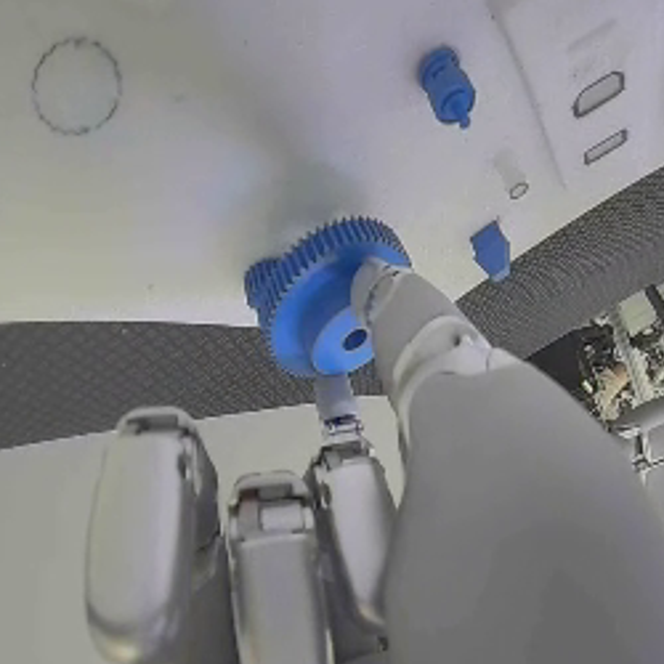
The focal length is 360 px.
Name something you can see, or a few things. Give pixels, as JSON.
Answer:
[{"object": "gear", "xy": [322, 298]}]

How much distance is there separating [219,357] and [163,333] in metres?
0.060

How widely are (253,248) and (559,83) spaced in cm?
13.4

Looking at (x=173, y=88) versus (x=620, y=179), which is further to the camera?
(x=620, y=179)

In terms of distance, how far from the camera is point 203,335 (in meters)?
0.218

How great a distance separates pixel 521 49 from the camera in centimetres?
10.0

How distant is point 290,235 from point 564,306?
38.9cm

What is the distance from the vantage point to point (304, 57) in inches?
3.84

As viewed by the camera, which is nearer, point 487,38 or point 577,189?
point 487,38

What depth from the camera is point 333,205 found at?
0.505 feet

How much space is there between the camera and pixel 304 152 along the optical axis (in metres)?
0.127

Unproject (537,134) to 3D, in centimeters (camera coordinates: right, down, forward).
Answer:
(8.6, -7.7, 13.9)

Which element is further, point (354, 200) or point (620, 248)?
point (620, 248)

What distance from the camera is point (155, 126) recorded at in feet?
0.324

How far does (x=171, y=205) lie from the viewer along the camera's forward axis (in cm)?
12.4

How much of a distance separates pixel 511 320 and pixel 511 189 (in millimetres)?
265

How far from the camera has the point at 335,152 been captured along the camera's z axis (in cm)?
13.0

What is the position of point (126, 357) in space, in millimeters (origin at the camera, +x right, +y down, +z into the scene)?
(-119, 6, 196)
